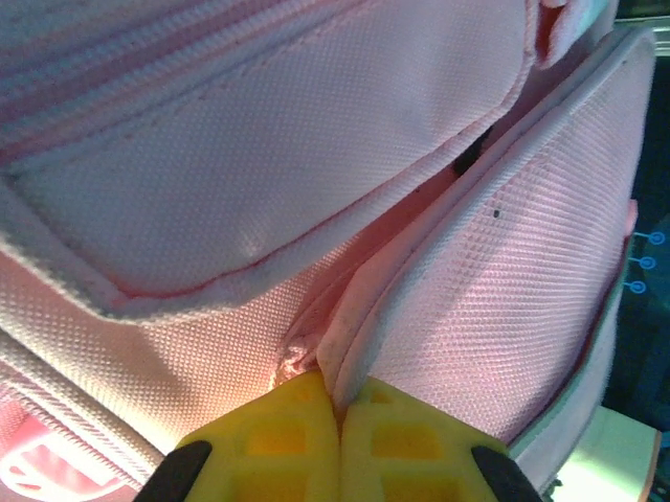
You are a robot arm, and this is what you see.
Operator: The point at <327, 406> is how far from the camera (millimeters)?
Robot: 75 mm, roughly.
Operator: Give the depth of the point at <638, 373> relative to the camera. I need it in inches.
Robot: It's 22.8 in away.
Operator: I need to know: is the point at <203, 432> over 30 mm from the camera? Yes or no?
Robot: yes
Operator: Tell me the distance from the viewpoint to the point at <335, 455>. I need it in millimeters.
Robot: About 61 mm.
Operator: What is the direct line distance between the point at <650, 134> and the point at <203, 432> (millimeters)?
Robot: It comes to 730 mm.
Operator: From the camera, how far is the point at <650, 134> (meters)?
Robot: Close to 0.582 m.
